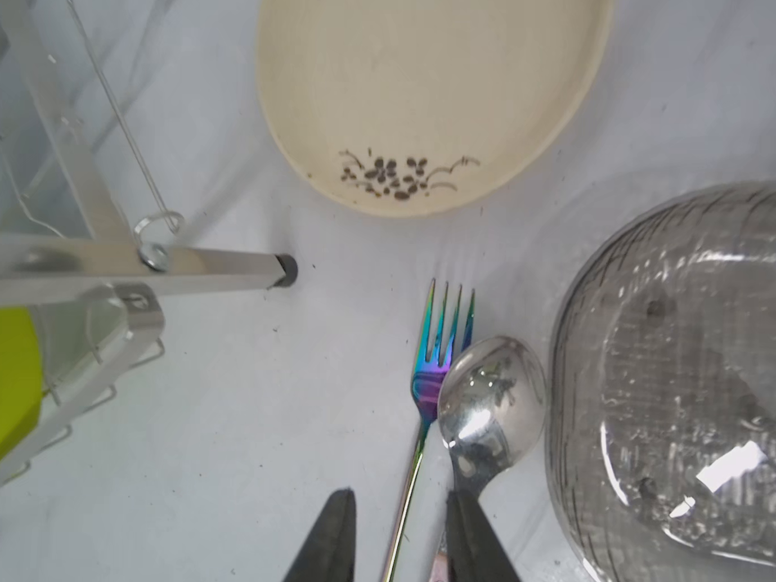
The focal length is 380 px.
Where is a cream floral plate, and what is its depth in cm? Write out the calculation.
Pixel: (429, 62)
Edges: (258, 86), (589, 86)
Size in pixels = 589 − 258 = 331 px
True size ≈ 14.9 cm
Distance from the camera = focal length × true size ÷ size in pixels = 380 × 14.9 ÷ 331 = 17.1 cm
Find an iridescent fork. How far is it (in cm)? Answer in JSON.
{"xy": [433, 357], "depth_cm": 17.7}
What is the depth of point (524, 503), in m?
0.16
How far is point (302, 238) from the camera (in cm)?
20.0
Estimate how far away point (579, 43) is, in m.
0.15
